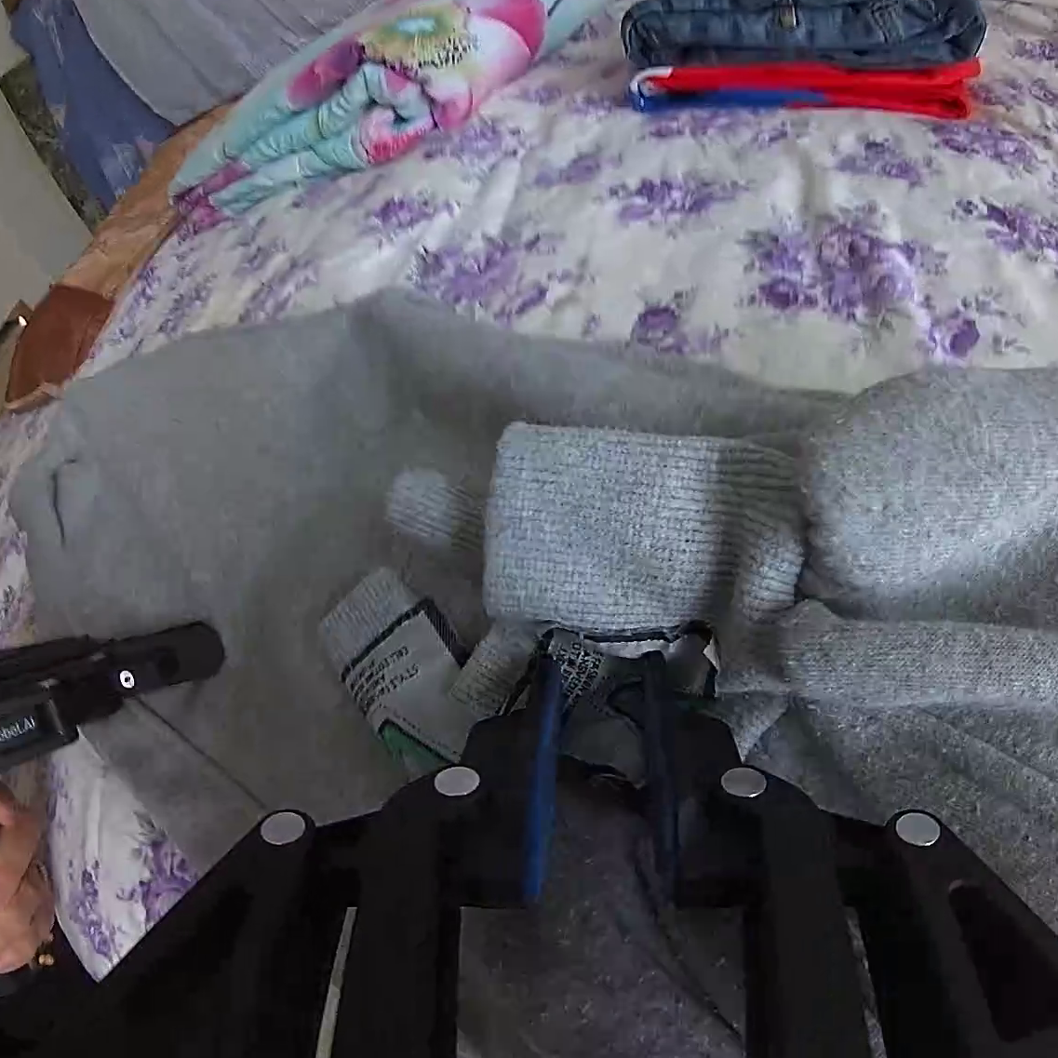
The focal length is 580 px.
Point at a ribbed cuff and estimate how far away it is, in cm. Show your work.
Location: (608, 529)
Edge pixels: (487, 523), (802, 545)
Span in pixels = sqrt((802 - 487)^2 + (545 - 523)^2) = 316 px
Actual span: about 6.0 cm
Depth = focal length * actual span / span in pixels = 580 * 6.0 / 316 = 11.0 cm
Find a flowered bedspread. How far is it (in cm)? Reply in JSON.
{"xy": [690, 218], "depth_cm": 21.8}
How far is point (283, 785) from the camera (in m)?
0.136
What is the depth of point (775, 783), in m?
0.074
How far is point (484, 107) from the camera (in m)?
0.336
